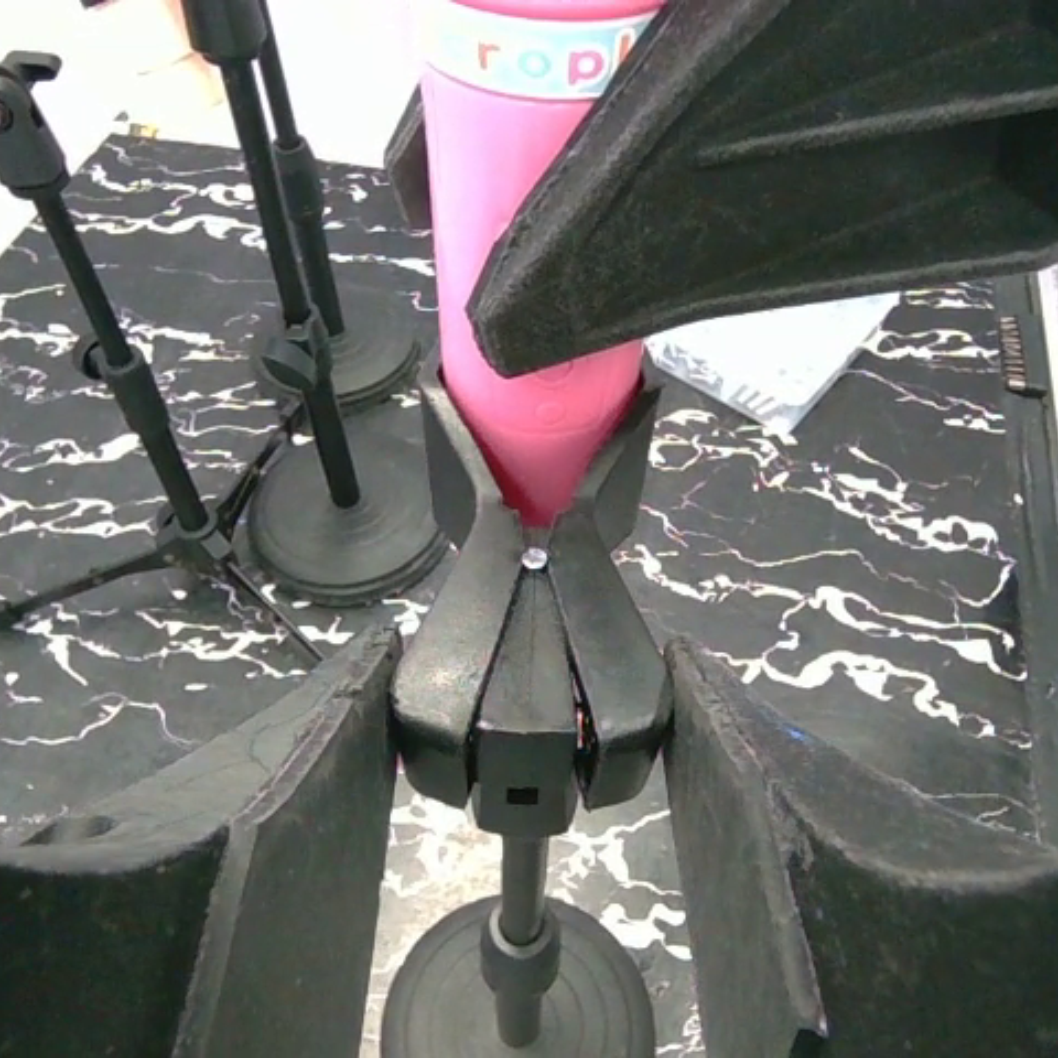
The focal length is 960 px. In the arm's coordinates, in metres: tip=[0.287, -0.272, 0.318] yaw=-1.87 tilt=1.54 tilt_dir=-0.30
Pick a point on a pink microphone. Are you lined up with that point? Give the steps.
Pink microphone: at (525, 56)
Where the gripper would land if lowered vertically: (529, 651)
Error right in the image ≈ 0.000 m
Error up in the image ≈ 0.029 m
Image right, in the arm's axes = (cos(yaw), sin(yaw)) = (cos(-1.87), sin(-1.87)) = (-0.295, -0.956)
Image up, in the arm's axes = (-sin(yaw), cos(yaw)) = (0.956, -0.295)
Move = error right × image right + error up × image up = 0.000 × (-0.295, -0.956) + 0.029 × (0.956, -0.295) = (0.028, -0.009) m
Goal = tip + move = (0.287, -0.272) + (0.028, -0.009) = (0.315, -0.281) m
Distance to move = √(0.028² + (-0.009)²) = 0.029 m
Lined up (within 0.02 m)? 0.029 ≥ 0.02, so no
